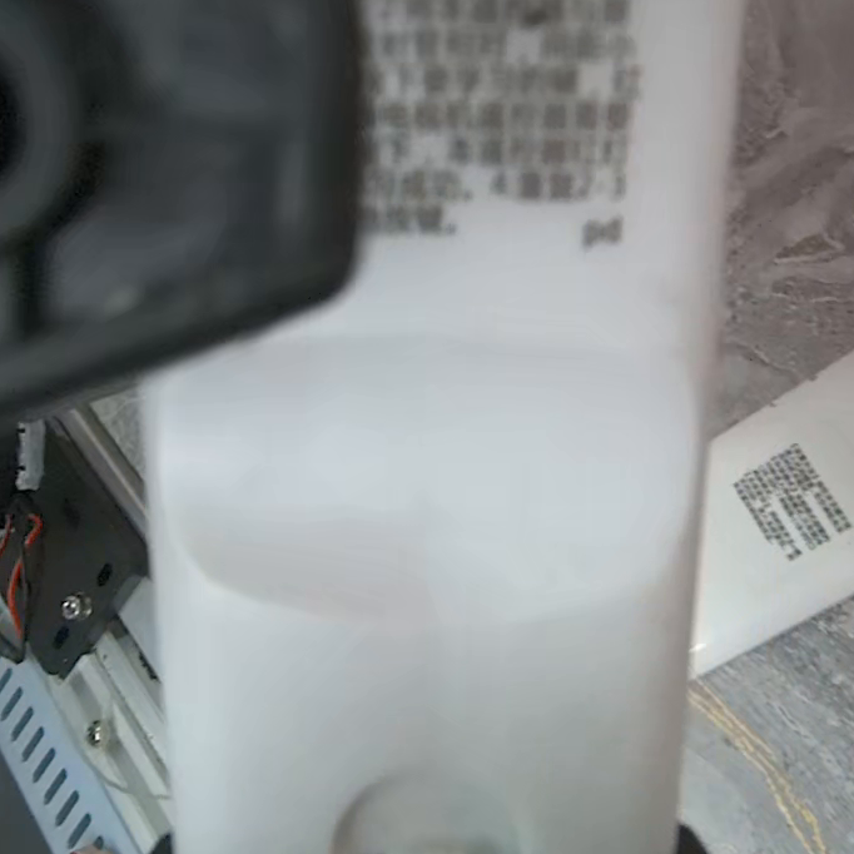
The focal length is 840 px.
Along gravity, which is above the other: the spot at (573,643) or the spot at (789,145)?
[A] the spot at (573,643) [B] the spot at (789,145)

[A]

